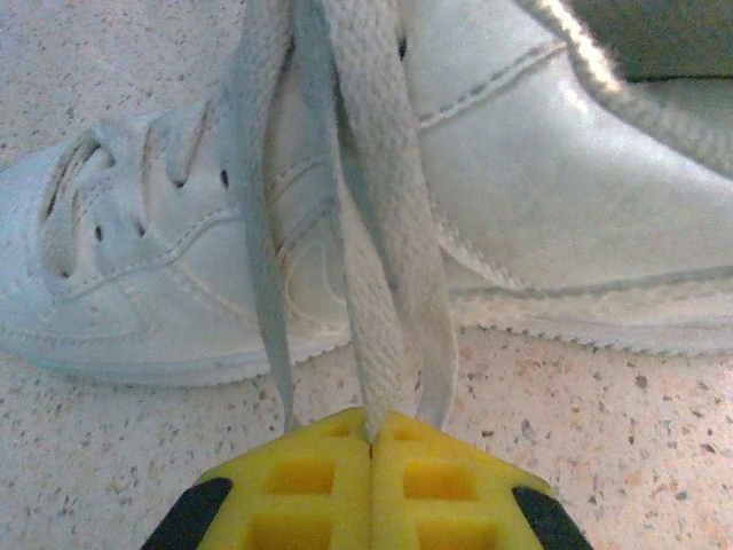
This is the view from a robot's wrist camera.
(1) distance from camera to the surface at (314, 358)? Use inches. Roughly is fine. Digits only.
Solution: 6
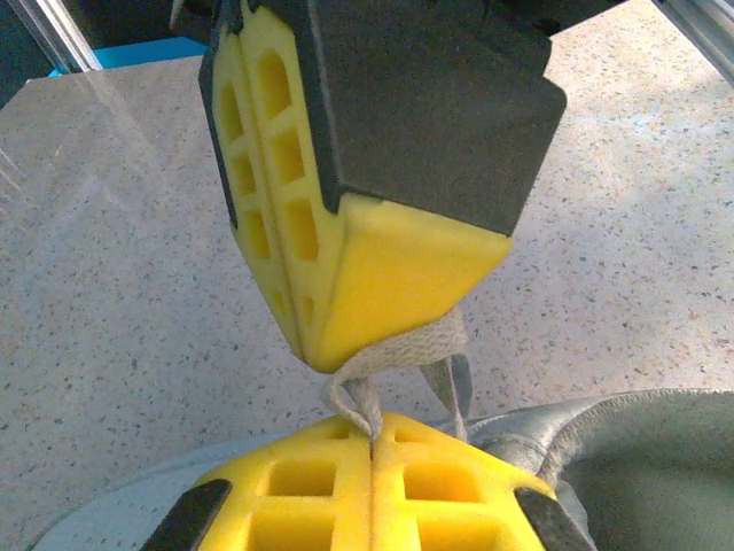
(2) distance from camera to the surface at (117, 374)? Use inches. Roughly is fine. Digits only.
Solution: 10
